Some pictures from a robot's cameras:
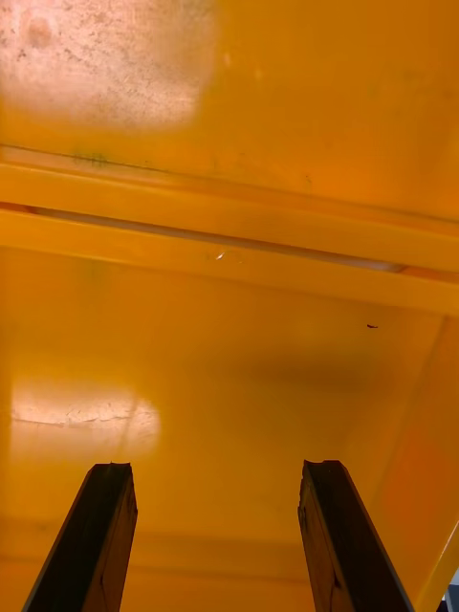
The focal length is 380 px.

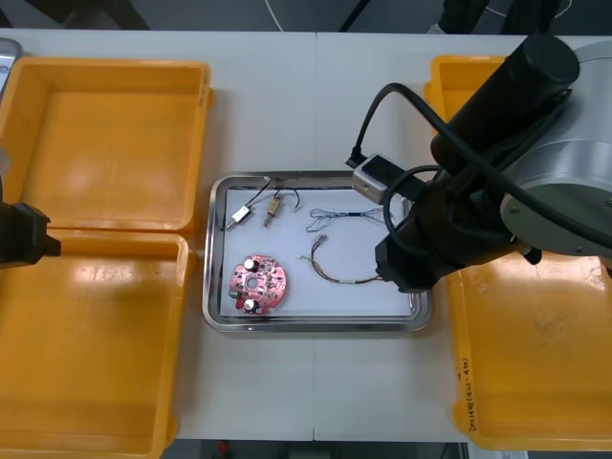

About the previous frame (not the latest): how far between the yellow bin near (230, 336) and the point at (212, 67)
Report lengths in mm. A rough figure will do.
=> About 149mm.
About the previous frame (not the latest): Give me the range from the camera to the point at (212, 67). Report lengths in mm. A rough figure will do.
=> About 187mm.
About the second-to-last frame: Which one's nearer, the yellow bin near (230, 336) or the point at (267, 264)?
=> The point at (267, 264).
